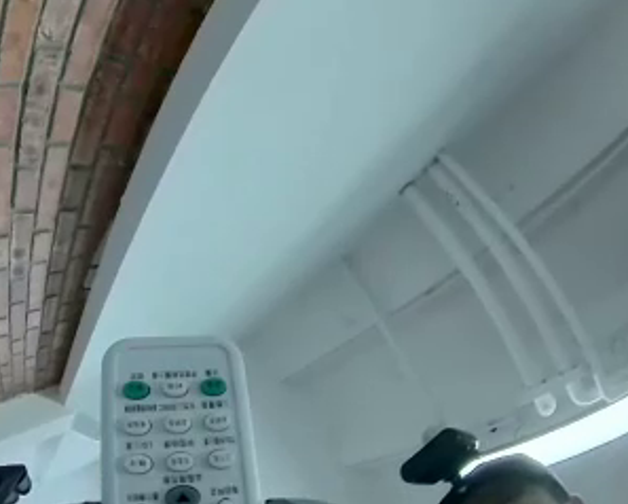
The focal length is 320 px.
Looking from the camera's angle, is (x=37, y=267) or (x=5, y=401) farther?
(x=5, y=401)

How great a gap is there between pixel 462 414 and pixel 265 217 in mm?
1913

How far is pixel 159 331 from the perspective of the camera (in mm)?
1261

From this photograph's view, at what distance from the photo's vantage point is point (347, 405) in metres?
2.483

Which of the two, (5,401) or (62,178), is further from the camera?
(5,401)

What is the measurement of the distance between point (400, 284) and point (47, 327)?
2010 millimetres

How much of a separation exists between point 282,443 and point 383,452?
818 mm

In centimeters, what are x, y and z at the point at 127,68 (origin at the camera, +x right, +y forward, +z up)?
(-30.1, 51.3, 36.1)

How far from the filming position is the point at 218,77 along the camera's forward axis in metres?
0.531

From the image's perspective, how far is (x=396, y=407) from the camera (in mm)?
2290

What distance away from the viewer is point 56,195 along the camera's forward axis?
56.6cm

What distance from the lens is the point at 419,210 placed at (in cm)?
182.8

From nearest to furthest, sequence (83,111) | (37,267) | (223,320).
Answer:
(83,111) < (37,267) < (223,320)

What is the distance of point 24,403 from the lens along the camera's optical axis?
1005 mm

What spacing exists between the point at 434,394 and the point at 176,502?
2.431 m

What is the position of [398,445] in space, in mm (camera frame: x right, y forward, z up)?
(742, 2262, -1398)

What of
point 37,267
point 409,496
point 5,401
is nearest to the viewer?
point 37,267

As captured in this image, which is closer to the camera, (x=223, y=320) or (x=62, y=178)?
(x=62, y=178)

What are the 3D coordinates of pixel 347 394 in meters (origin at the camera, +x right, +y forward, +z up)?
(0.325, 2.492, -1.109)

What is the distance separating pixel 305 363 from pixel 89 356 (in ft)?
6.083

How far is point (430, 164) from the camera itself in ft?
5.699

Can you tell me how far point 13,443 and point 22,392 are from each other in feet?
0.985

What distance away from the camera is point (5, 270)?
0.559 m
